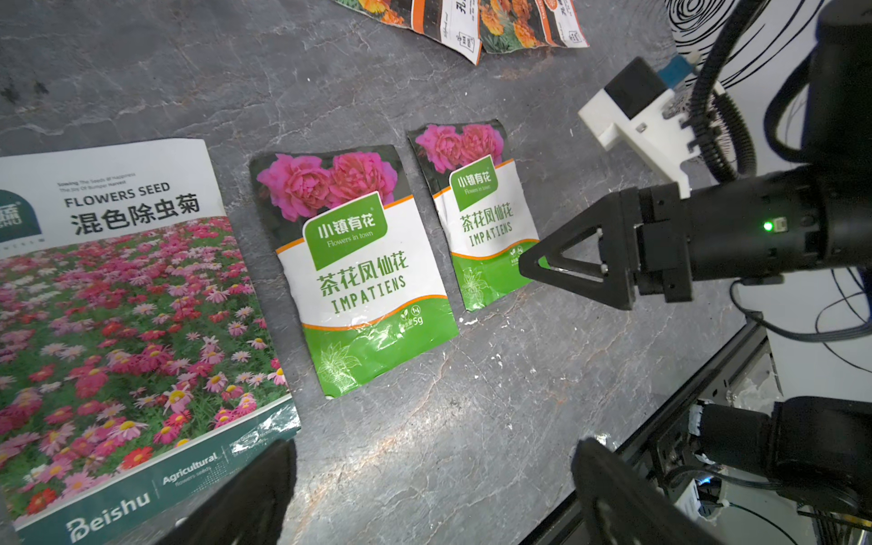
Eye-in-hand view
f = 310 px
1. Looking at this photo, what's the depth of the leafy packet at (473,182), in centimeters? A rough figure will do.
Roughly 26 cm from the viewpoint.
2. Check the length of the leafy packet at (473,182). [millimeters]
That's around 146 mm.
